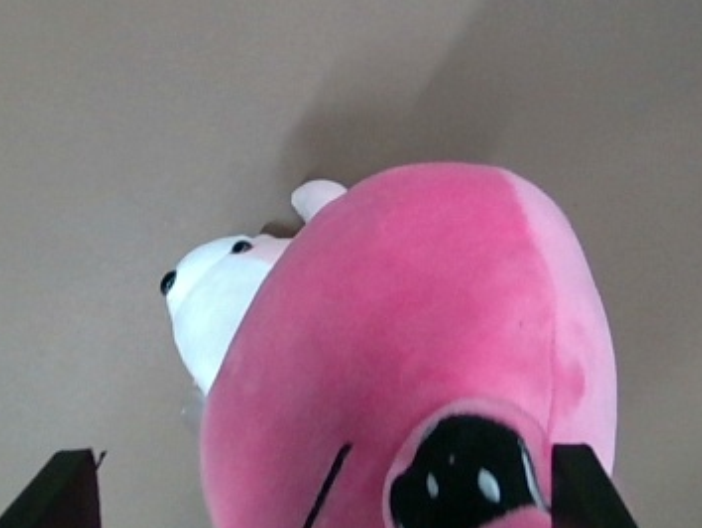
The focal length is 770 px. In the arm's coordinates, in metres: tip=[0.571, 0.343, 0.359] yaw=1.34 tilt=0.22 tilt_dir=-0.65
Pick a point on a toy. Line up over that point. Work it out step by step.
Toy: at (417, 348)
Going straight down, the gripper lands at: (357, 307)
Offset right in the image ≈ 0.019 m
Offset up in the image ≈ -0.006 m
Image right, in the arm's axes = (cos(yaw), sin(yaw)) = (cos(1.34), sin(1.34)) = (0.229, 0.973)
Image up, in the arm's axes = (-sin(yaw), cos(yaw)) = (-0.973, 0.229)
Move = offset right × image right + offset up × image up = 0.019 × (0.229, 0.973) + (-0.006) × (-0.973, 0.229) = (0.010, 0.017) m
Target = tip + move = (0.571, 0.343) + (0.010, 0.017) = (0.581, 0.360) m
Length of the move = √(0.010² + 0.017²) = 0.01972 m
Already lined up (within 0.02 m)? 0.01972 < 0.02, so yes
